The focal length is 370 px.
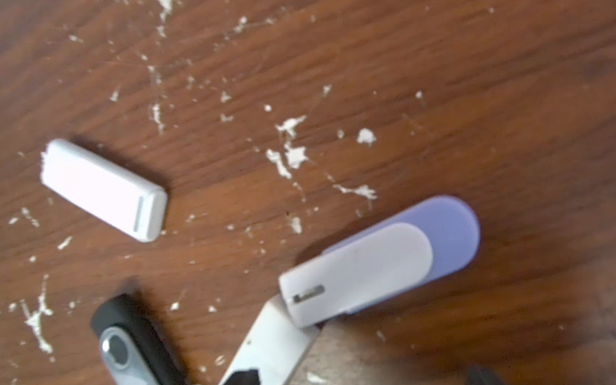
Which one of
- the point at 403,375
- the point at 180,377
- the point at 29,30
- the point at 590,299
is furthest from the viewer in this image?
the point at 29,30

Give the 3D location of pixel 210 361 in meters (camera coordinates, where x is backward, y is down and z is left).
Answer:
(-0.144, 0.058, 0.035)

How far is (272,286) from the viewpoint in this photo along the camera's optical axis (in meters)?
0.130

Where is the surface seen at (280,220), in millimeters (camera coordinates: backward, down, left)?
(-127, 9, 8)

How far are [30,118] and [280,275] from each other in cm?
14.3

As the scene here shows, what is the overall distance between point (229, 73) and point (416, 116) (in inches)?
2.66

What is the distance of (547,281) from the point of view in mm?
93

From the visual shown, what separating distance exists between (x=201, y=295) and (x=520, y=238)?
11.0 centimetres

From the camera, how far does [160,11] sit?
14.5 cm

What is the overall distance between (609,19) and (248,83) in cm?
10.4

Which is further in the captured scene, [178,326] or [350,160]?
[178,326]

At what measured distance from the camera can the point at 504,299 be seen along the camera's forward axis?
98 mm

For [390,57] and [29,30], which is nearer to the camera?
[390,57]

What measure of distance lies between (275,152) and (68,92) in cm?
10.7

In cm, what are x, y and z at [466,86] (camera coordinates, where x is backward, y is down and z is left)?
(-9.9, -2.7, -4.4)

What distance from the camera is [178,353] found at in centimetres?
15.1

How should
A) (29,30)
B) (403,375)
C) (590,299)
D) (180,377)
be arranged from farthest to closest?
(29,30) > (180,377) > (403,375) > (590,299)

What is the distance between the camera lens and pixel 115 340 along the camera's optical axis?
0.149 meters

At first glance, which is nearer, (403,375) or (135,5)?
(403,375)

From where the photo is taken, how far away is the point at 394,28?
107 millimetres

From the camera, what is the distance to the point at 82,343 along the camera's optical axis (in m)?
0.177

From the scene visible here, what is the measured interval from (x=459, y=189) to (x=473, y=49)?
0.036 m

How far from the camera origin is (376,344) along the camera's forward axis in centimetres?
11.5
